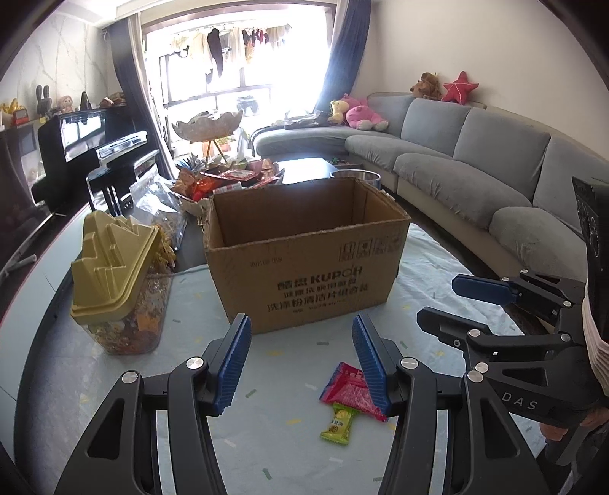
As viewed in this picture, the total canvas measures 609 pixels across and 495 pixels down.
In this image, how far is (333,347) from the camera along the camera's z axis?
0.947 feet

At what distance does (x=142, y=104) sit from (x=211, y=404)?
2.83 meters

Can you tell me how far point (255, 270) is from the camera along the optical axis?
23.6 centimetres

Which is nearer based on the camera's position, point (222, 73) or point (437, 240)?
point (437, 240)

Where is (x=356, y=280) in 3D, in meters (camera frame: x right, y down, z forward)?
(0.068, 0.027, 0.286)

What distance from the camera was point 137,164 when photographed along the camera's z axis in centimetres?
148.0

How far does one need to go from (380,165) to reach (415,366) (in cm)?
152.8

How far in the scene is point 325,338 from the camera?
0.30 metres

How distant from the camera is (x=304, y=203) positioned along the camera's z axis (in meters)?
0.36

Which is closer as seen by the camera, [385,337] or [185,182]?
[385,337]

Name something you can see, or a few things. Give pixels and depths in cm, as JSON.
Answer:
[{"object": "pale cloth", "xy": [438, 274], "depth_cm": 38.6}, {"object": "open cardboard box", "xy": [305, 263], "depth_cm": 24.7}, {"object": "small yellow-green packet", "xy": [337, 425], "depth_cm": 19.5}, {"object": "yellow lid", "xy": [110, 267], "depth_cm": 23.1}]

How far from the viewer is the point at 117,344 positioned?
0.812 ft

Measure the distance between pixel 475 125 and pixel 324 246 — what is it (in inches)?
66.75

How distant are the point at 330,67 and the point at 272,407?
2982mm

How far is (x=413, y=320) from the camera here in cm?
31.2

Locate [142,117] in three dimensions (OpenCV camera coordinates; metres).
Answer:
(-1.697, -1.508, 1.726)

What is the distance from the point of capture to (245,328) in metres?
0.11

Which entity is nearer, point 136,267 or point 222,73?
point 136,267
